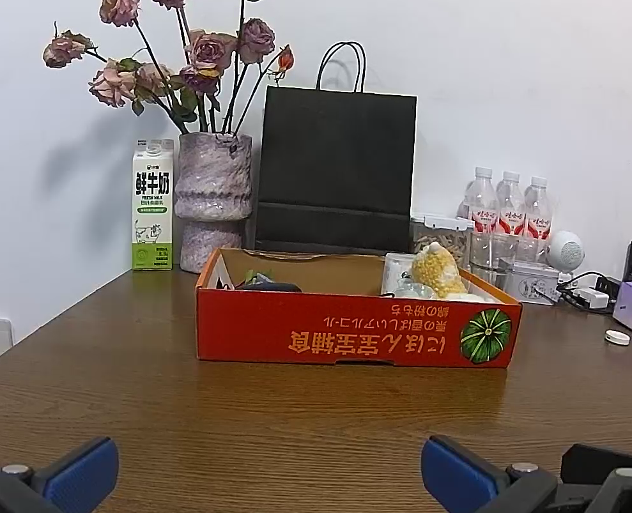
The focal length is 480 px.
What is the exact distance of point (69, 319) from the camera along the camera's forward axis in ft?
1.734

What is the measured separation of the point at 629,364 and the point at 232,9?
2.937ft

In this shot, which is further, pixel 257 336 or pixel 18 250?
pixel 18 250

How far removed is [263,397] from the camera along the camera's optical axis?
379 mm

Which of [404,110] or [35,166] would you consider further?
[35,166]

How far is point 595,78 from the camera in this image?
2.843 ft

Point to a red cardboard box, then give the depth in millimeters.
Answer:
(358, 333), 450 millimeters

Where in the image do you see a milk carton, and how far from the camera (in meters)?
(152, 205), 0.806 meters

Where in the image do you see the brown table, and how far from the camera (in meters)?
(275, 406), 0.364 meters

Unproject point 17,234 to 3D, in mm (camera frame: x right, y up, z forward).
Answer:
(-652, 67, 907)

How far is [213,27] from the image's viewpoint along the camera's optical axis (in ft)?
2.770

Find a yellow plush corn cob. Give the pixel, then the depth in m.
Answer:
(435,275), 0.549 m

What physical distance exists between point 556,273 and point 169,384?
71.4 centimetres

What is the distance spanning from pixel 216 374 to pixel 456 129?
2.283 feet

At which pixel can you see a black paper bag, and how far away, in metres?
[336, 170], 0.795 metres

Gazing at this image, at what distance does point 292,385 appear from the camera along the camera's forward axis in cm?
40.6

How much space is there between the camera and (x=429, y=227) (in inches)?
31.79

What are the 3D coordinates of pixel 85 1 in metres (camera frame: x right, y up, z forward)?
(-0.465, 0.561, 0.824)

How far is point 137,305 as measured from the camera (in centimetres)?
60.5

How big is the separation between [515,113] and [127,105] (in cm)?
77.1

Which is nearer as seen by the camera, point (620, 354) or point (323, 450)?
point (323, 450)

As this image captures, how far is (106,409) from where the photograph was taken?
331 millimetres
